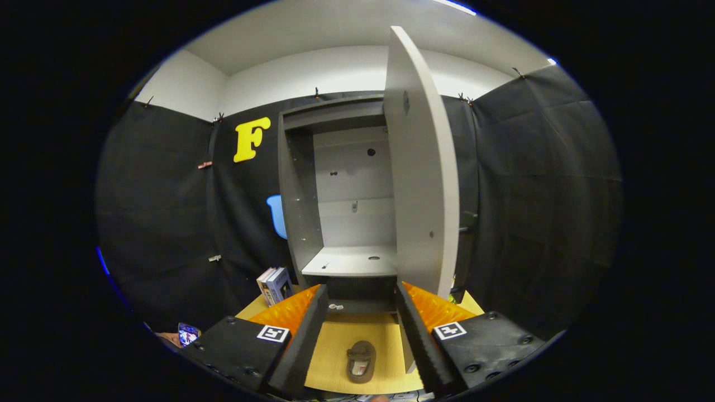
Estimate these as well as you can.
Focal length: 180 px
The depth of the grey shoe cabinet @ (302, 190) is 63 centimeters.
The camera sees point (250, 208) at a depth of 91 centimeters.
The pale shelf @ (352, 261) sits 64 centimeters from the camera.
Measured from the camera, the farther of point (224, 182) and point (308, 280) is point (224, 182).
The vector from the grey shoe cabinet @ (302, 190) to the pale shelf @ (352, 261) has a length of 35 centimeters.
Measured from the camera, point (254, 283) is 93 centimeters away.
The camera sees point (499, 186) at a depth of 81 centimeters.
